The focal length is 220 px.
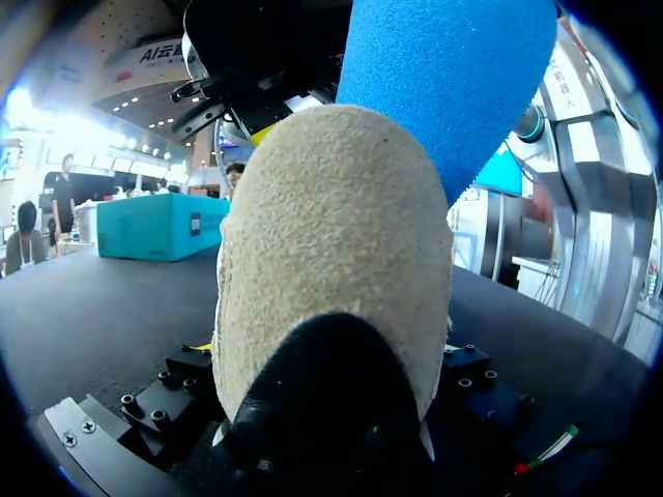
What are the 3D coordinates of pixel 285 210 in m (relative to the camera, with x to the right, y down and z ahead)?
(-0.013, -0.012, 0.062)

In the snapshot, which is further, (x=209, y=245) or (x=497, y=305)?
(x=209, y=245)

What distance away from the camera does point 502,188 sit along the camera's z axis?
1.317m

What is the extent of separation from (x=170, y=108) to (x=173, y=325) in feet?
28.857

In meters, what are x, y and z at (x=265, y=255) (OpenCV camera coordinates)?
(-0.018, 0.000, 0.061)

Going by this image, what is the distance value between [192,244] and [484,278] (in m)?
0.648

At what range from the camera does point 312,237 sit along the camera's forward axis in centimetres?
5.9

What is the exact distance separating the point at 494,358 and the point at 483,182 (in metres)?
1.716

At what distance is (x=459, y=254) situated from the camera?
2703 mm

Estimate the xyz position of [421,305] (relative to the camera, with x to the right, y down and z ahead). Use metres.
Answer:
(0.028, 0.016, 0.061)

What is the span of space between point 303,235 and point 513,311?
30.5 cm

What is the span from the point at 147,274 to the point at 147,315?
16.6 cm

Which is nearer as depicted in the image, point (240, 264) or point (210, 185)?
point (240, 264)

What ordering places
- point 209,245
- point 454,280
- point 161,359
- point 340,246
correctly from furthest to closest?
point 209,245 → point 454,280 → point 161,359 → point 340,246

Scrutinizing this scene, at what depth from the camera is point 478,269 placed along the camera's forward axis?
1.789 m

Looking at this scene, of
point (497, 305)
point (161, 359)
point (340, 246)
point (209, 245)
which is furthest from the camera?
point (209, 245)

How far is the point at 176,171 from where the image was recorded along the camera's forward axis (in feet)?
17.701

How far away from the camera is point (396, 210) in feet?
0.205

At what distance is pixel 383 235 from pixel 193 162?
25.413ft

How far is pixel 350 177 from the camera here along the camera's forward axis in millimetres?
62

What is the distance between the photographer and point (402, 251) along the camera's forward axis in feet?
0.200

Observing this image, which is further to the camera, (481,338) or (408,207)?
(481,338)

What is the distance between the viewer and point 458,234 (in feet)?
7.378
